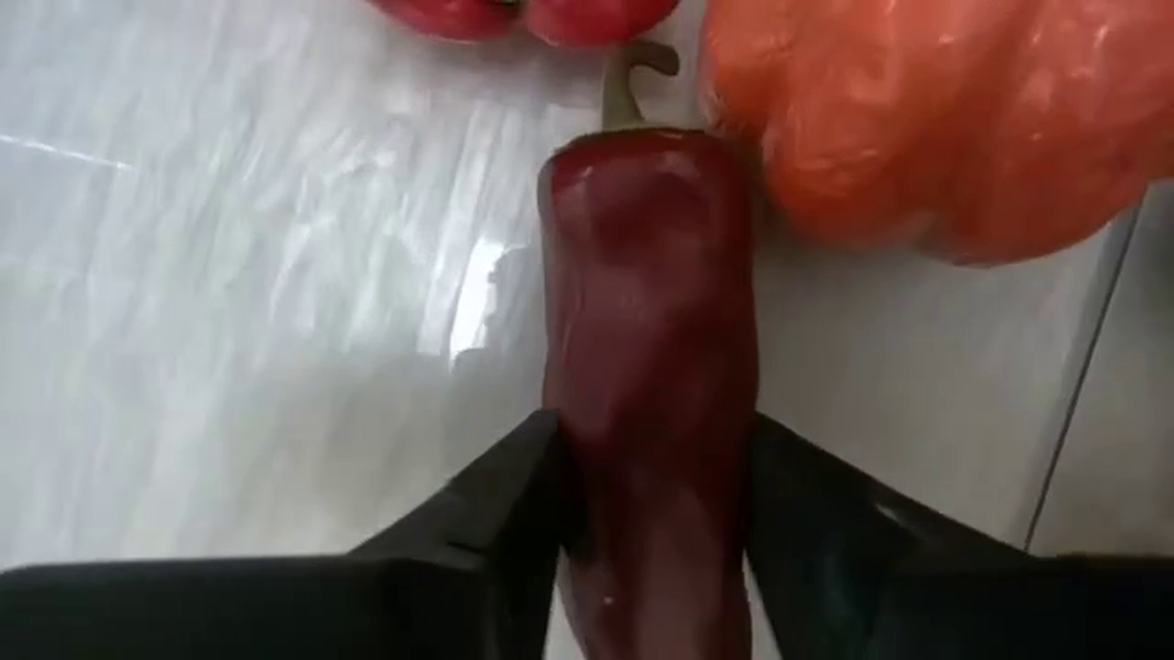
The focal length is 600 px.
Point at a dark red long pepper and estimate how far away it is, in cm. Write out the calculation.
Pixel: (653, 349)
Edges: (547, 354), (757, 348)
Size in the image = sqrt((757 - 547)^2 + (354 - 348)^2) = 210 px
Physical size ≈ 3.3 cm
Distance from the camera = focal length * physical size / size in the image = 600 * 3.3 / 210 = 9.4 cm
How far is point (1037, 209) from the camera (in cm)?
7.3
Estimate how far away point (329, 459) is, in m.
0.123
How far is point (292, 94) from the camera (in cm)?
11.6
